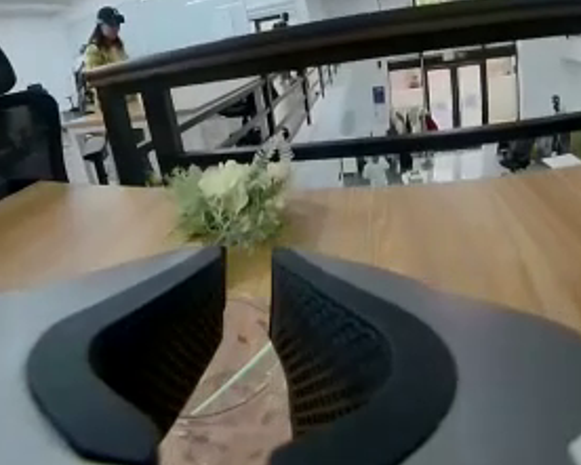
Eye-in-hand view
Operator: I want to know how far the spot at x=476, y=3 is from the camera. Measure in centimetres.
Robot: 40.0 cm
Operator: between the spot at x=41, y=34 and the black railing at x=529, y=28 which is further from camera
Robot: The spot at x=41, y=34
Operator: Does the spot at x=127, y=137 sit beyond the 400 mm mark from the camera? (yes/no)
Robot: Yes
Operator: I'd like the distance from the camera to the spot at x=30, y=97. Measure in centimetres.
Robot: 62.1 cm
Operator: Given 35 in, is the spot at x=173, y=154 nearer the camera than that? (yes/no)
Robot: Yes
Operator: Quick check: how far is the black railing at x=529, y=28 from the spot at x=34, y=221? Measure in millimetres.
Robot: 975 mm
